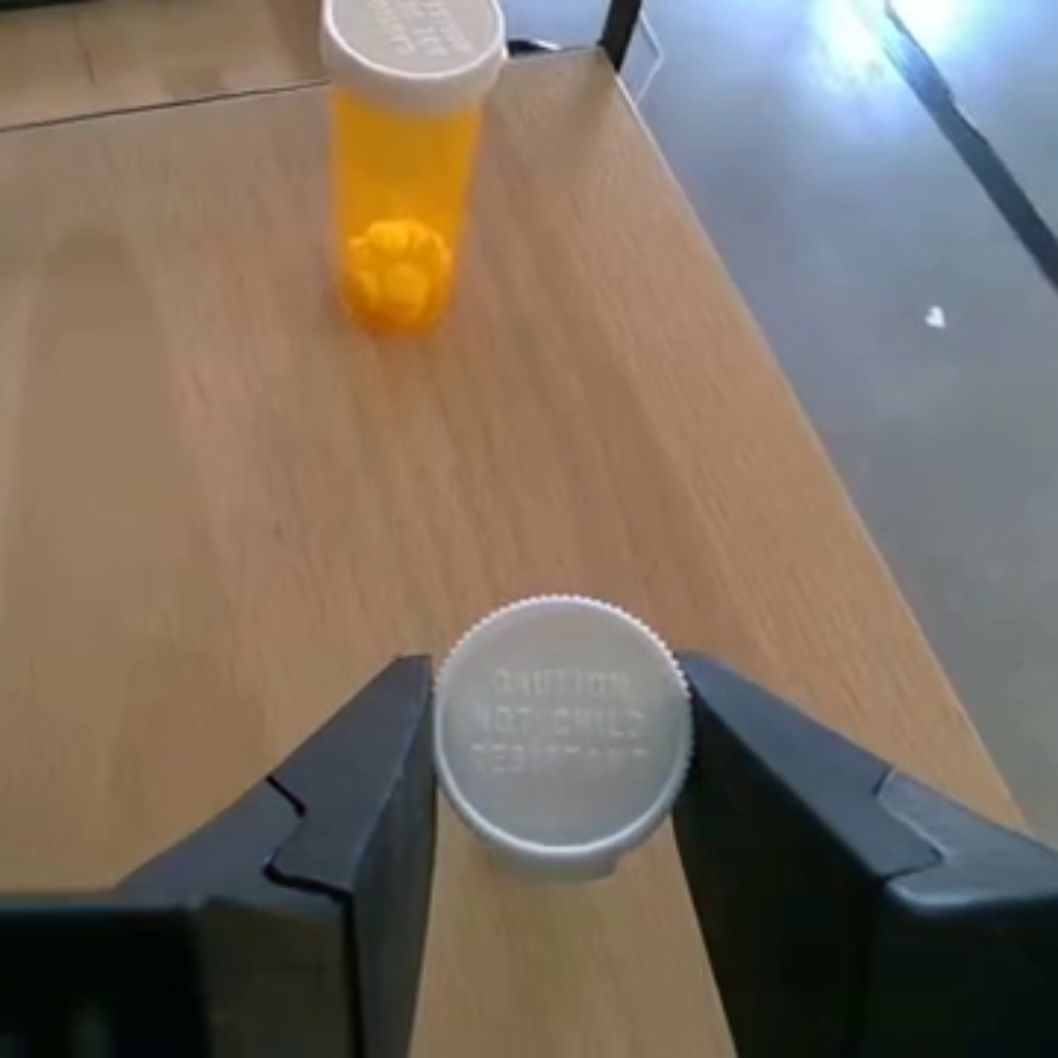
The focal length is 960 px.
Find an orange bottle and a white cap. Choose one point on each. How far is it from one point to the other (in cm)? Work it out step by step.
Orange bottle: at (412, 54), depth ≈ 13.0 cm
White cap: at (562, 700), depth ≈ 9.4 cm
Offset in the image plane ≈ 8.4 cm
Depth offset = 13.0 - 9.4 = 3.6 cm
Total distance = sqrt(offset in the image plane^2 + depth offset^2) = sqrt(8.4^2 + 3.6^2) = 9.1 cm
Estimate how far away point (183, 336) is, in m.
0.176
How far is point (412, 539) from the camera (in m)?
0.165
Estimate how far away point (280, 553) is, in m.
0.161
